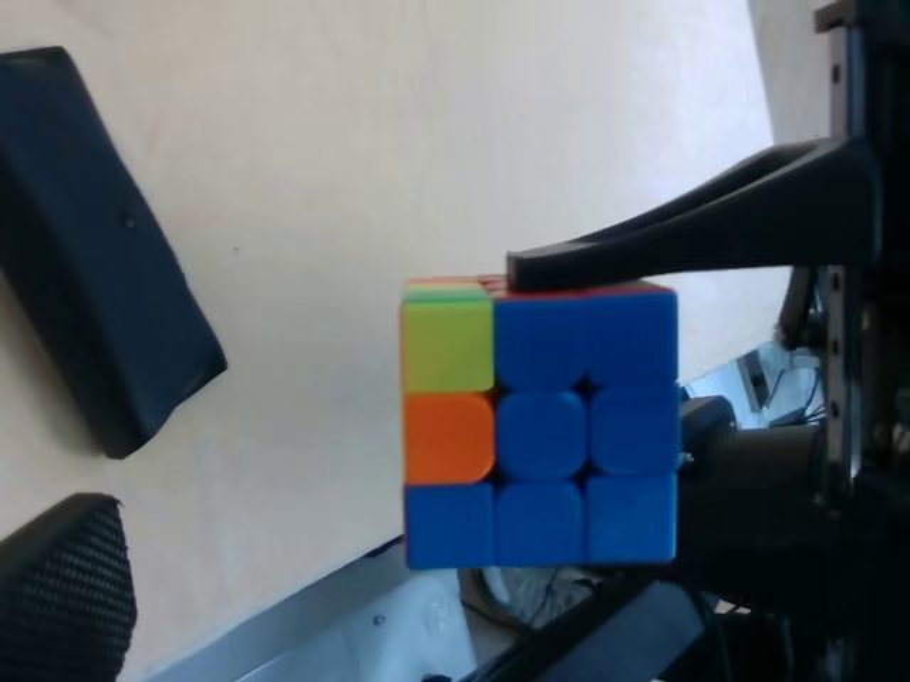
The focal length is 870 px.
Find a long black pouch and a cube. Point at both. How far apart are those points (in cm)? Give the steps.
Long black pouch: at (100, 242), depth: about 36.2 cm
Cube: at (541, 428), depth: about 15.4 cm
Offset across the image: about 17.3 cm
Depth offset = 36.2 - 15.4 = 20.8 cm
Straight-line distance = sqrt(offset across the image^2 + depth offset^2) = sqrt(17.3^2 + 20.8^2) = 27.1 cm
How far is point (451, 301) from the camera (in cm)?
15.3
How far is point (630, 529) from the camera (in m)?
0.156
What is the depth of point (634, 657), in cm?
58.1
